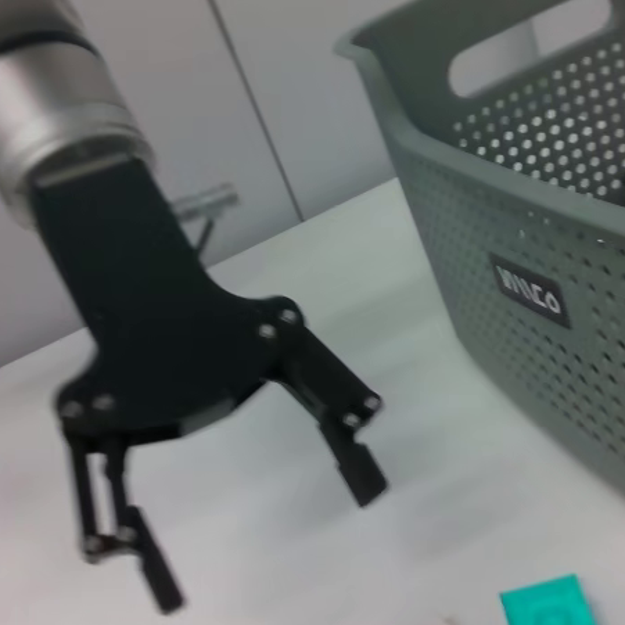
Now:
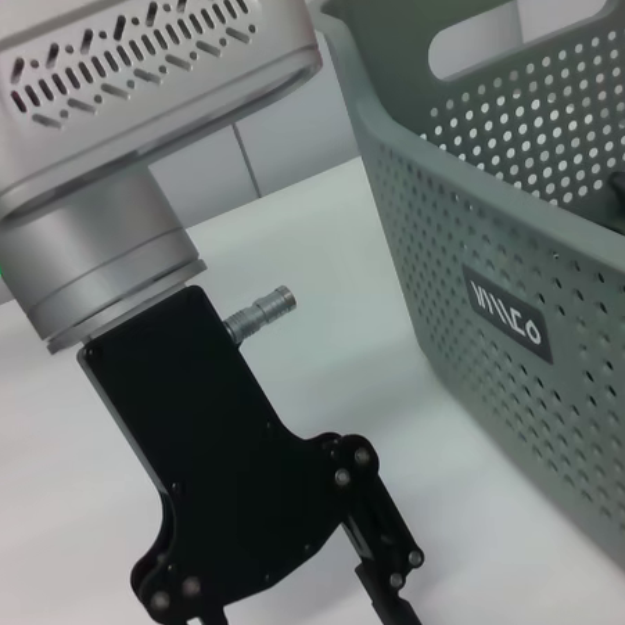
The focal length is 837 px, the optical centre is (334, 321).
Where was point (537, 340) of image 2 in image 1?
[556, 309]
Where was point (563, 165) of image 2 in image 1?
[581, 168]
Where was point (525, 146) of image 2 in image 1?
[545, 152]
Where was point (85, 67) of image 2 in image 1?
moved
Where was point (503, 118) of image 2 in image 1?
[522, 128]
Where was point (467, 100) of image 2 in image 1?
[488, 114]
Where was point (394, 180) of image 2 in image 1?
[424, 185]
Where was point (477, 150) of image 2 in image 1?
[500, 158]
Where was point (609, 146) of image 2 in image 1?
[622, 148]
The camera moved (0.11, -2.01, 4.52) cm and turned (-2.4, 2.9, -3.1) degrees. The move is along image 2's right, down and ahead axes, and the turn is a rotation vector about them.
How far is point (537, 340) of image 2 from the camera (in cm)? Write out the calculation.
Same point in image 1: (556, 309)
Lens distortion: small
Without the rotation = (556, 309) rotated by (2.4, -2.9, 3.1) degrees = (513, 285)
Disparity in y = 285 - 340 = -55 px
Pixels from centre = 285 - 321 = -36 px
Depth = (focal length * move down - pixels from centre * move ahead) / disparity = (837 * (-2.01) - (-36) * 4.52) / (-55) = (-1682.37 - (-162.72)) / (-55) = -1519.65 / (-55) = 27.6 cm
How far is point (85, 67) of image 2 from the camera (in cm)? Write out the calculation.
Same point in image 1: it moved, so can't triangulate
Depth ≈ 22.0 cm
